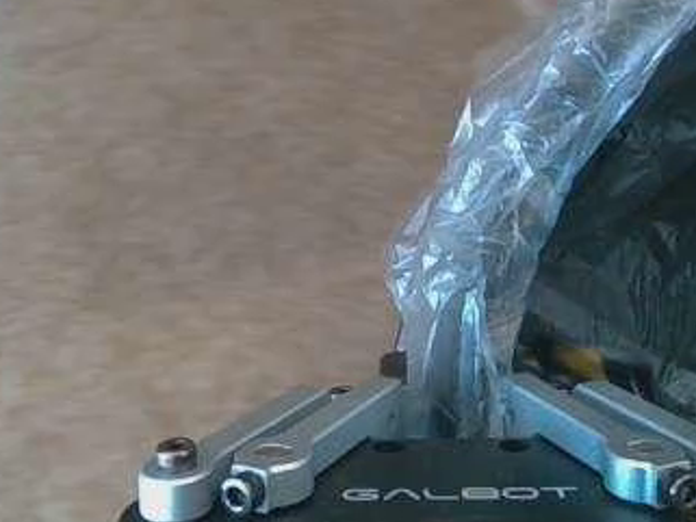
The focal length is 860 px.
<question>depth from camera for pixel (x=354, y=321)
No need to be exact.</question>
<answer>50 centimetres</answer>
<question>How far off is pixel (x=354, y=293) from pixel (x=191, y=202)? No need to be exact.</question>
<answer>11 centimetres</answer>
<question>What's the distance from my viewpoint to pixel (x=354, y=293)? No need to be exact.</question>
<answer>50 centimetres</answer>
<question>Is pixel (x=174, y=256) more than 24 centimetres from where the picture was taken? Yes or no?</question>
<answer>Yes</answer>
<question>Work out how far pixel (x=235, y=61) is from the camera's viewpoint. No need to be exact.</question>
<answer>52 centimetres</answer>
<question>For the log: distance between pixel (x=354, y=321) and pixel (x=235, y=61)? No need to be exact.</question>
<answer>18 centimetres</answer>
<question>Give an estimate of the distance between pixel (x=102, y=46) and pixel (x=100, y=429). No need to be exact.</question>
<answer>23 centimetres</answer>
